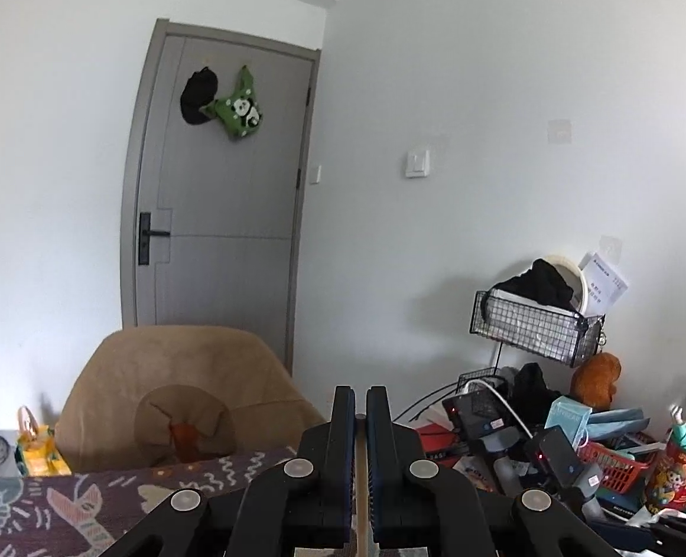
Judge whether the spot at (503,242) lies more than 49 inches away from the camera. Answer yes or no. no
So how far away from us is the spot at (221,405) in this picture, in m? 0.668
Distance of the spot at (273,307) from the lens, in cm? 185.7
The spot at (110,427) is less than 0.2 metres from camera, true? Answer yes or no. no
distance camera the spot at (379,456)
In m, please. 0.083
